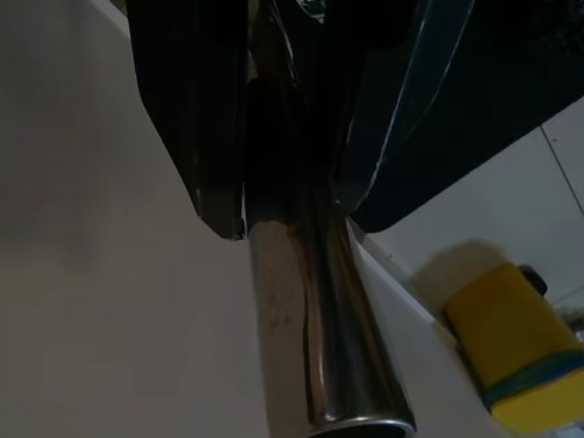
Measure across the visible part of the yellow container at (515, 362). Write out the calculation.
Real span ≈ 17.1 cm
Opposite edges: (482, 388), (565, 324)
Span in pixels = sqrt((565 - 482)^2 + (388 - 324)^2) = 105 px
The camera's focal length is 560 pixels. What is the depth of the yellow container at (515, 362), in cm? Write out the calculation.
Depth = focal length * real span / span in pixels = 560 * 17.1 / 105 = 91.2 cm
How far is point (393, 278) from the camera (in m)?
0.90
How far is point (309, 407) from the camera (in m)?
0.07
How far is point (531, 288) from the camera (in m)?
0.98
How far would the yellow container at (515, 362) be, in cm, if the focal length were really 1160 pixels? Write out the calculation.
Depth = focal length * real span / span in pixels = 1160 * 17.1 / 105 = 188.9 cm
